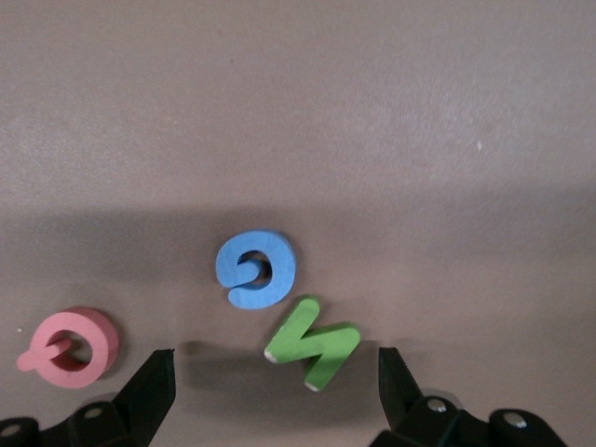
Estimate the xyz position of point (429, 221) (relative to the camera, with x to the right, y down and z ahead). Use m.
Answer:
(0.053, -0.002, 0.148)

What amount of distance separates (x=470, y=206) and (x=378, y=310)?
0.189 ft

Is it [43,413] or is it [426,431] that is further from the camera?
[43,413]

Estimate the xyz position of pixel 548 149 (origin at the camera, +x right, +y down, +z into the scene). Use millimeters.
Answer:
(101, -31, 145)

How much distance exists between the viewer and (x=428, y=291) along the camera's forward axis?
151 millimetres

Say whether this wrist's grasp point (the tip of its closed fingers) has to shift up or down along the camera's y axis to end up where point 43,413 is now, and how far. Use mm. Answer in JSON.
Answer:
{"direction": "down", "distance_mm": 24}

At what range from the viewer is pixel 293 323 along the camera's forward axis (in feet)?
0.479

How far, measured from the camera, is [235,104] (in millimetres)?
145

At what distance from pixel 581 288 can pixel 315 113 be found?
134 millimetres

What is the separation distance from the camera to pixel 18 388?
6.19 inches

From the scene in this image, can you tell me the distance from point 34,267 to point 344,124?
143 mm

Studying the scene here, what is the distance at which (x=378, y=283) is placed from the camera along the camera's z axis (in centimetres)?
15.1

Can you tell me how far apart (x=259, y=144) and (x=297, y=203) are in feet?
0.093

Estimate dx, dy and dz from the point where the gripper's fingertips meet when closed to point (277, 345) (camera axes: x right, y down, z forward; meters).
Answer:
(0.002, -0.011, -0.017)

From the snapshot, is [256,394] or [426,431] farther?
[256,394]

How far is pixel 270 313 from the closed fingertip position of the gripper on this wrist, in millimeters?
25

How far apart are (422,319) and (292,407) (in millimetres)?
68

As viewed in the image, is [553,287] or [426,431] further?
[553,287]

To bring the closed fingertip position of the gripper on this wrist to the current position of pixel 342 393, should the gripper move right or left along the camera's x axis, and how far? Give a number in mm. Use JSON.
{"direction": "right", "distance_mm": 29}

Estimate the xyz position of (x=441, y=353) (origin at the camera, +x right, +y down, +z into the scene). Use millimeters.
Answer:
(61, 55, 154)

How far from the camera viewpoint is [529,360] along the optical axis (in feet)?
0.504

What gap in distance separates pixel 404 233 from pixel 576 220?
0.072 metres

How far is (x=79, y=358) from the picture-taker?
0.155m

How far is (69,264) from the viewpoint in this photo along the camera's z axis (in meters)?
0.151

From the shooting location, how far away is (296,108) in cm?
14.4
